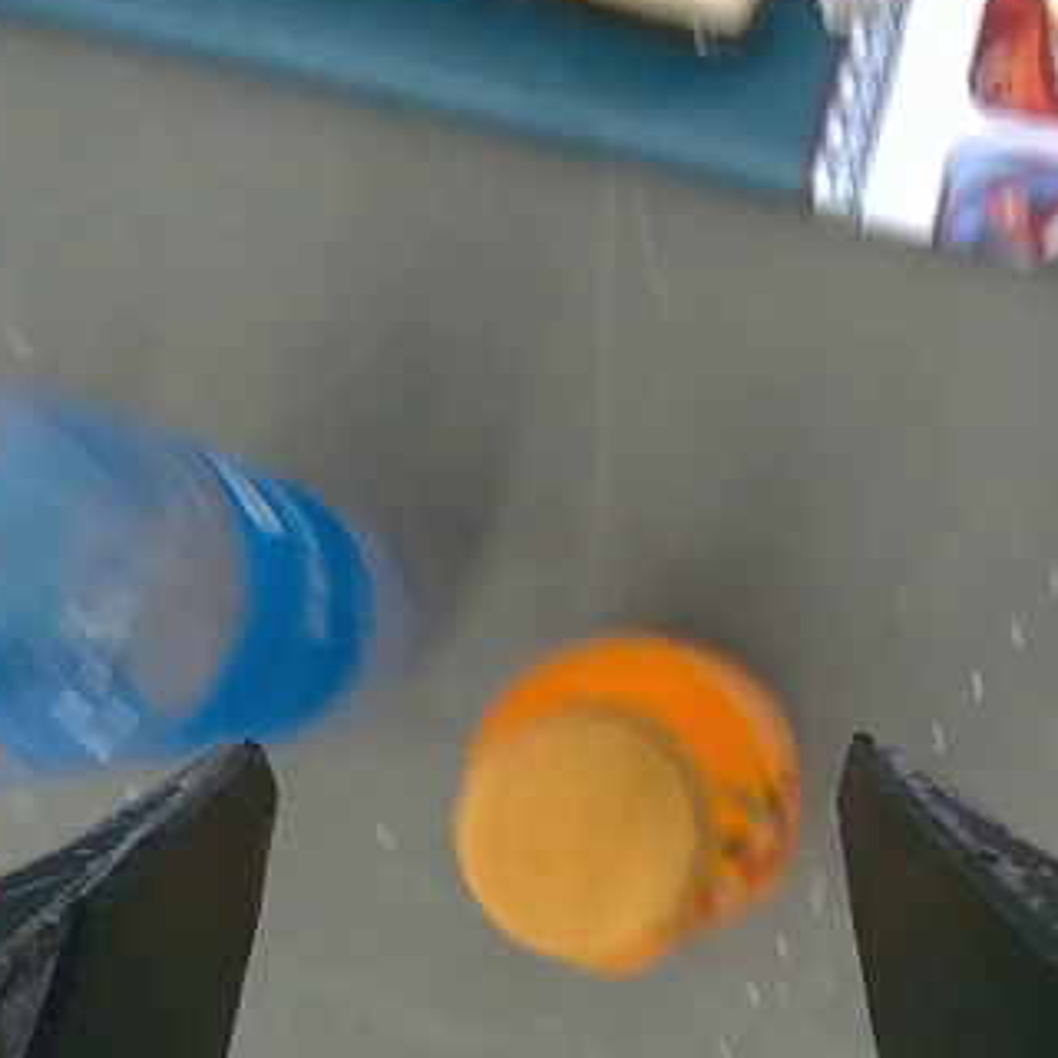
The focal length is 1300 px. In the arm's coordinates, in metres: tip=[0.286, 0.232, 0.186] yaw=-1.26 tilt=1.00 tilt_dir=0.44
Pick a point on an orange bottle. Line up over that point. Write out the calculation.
Orange bottle: at (629, 808)
Where the gripper would land: (623, 766)
Offset right in the picture ≈ 0.001 m
Offset up in the picture ≈ -0.007 m
Picture right, in the arm's axes = (cos(yaw), sin(yaw)) = (cos(-1.26), sin(-1.26)) = (0.306, -0.952)
Picture up, in the arm's axes = (-sin(yaw), cos(yaw)) = (0.952, 0.306)
Move = offset right × picture right + offset up × picture up = 0.001 × (0.306, -0.952) + (-0.007) × (0.952, 0.306) = (-0.006, -0.003) m
Goal = tip + move = (0.286, 0.232) + (-0.006, -0.003) = (0.280, 0.229) m
Length of the move = √((-0.006)² + (-0.003)²) = 0.007 m
Lined up already (within 0.02 m)? 0.007 < 0.02, so yes
